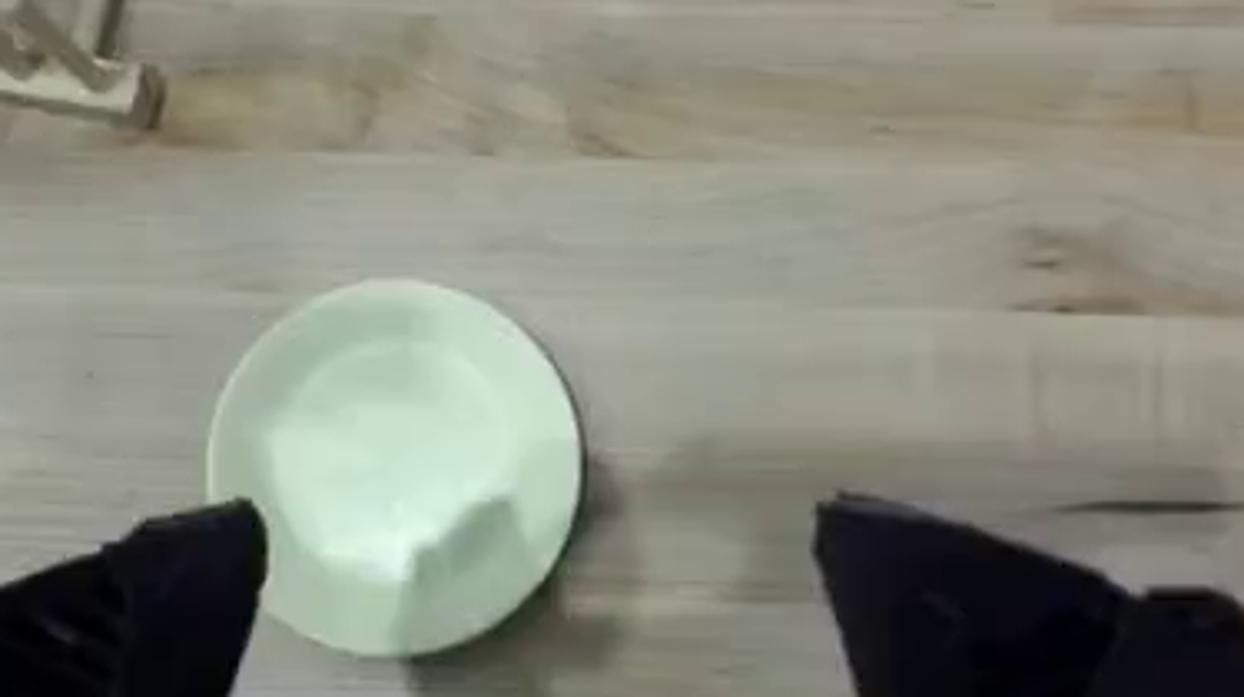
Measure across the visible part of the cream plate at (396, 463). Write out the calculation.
True size ~ 11.5 cm
Edge pixels: (319, 295), (479, 634)
Size in pixels = sqrt((479 - 319)**2 + (634 - 295)**2) = 375 px
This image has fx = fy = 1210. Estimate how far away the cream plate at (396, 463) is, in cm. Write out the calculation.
Distance from the camera = focal length * true size / size in pixels = 1210 * 11.5 / 375 = 37.1 cm
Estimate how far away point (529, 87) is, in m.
0.39
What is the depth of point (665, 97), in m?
0.38
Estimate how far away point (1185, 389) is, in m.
0.36
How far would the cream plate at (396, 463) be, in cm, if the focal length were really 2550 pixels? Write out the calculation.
Distance from the camera = focal length * true size / size in pixels = 2550 * 11.5 / 375 = 78.2 cm
